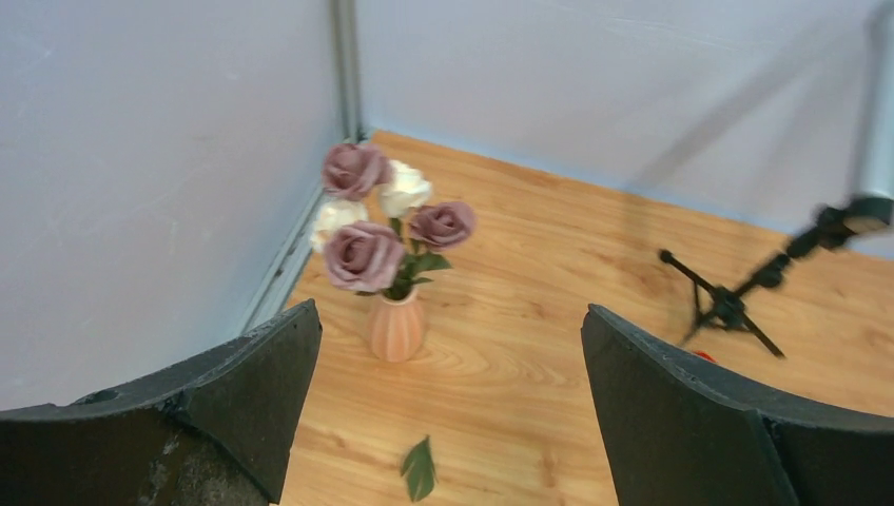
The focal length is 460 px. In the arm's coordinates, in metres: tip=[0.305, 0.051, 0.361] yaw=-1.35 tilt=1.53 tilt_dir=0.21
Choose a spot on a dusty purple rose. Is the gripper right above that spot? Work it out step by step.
Dusty purple rose: pixel (364, 252)
Where the gripper would land: (417, 496)
Offset right in the picture ~ -0.049 m
Offset up in the picture ~ 0.112 m
Picture right, in the arm's axes = (cos(yaw), sin(yaw)) = (cos(-1.35), sin(-1.35)) = (0.219, -0.976)
Picture up, in the arm's axes = (-sin(yaw), cos(yaw)) = (0.976, 0.219)
Move = offset right * picture right + offset up * picture up = -0.049 * (0.219, -0.976) + 0.112 * (0.976, 0.219) = (0.099, 0.072) m
Goal = tip + move = (0.305, 0.051) + (0.099, 0.072) = (0.404, 0.123) m
Distance to move = sqrt(0.099**2 + 0.072**2) = 0.122 m
Lined up (within 0.02 m)? 0.122 >= 0.02, so no
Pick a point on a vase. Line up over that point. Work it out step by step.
Vase: pixel (395, 320)
Where the gripper would land: (417, 496)
Offset right in the picture ~ -0.029 m
Offset up in the picture ~ 0.126 m
Picture right, in the arm's axes = (cos(yaw), sin(yaw)) = (cos(-1.35), sin(-1.35)) = (0.219, -0.976)
Picture up, in the arm's axes = (-sin(yaw), cos(yaw)) = (0.976, 0.219)
Move = offset right * picture right + offset up * picture up = -0.029 * (0.219, -0.976) + 0.126 * (0.976, 0.219) = (0.117, 0.056) m
Goal = tip + move = (0.305, 0.051) + (0.117, 0.056) = (0.422, 0.107) m
Distance to move = sqrt(0.117**2 + 0.056**2) = 0.130 m
Lined up to begin with (within 0.02 m)? 0.130 >= 0.02, so no
